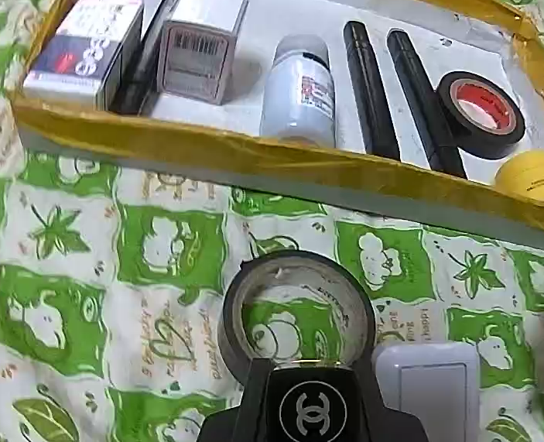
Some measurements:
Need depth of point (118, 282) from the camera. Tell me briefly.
6.8 in, roughly.

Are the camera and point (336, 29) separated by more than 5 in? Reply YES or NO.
YES

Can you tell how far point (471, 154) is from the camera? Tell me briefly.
Looks like 10.3 in.

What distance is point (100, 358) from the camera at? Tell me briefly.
Roughly 6.1 in from the viewpoint.

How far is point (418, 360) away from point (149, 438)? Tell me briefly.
I'd say 3.8 in.

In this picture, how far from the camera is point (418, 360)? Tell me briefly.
6.0 in from the camera.

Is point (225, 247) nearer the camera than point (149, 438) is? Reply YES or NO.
NO

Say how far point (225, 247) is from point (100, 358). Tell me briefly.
About 2.7 in apart.

